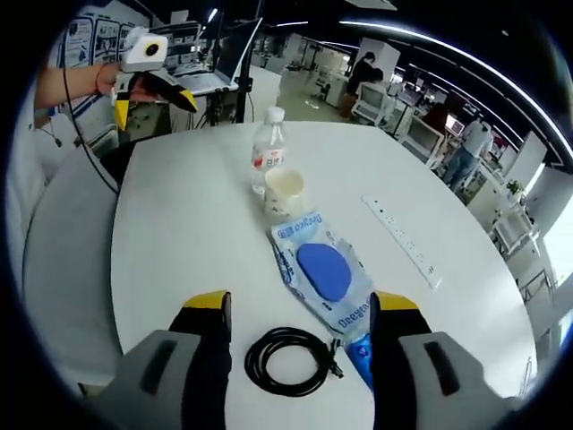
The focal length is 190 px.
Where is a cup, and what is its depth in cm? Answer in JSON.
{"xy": [285, 183], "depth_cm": 31.2}
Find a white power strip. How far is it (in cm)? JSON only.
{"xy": [426, 269], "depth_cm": 34.4}
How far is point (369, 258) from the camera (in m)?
0.338
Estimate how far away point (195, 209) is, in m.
0.328
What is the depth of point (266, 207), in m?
0.342
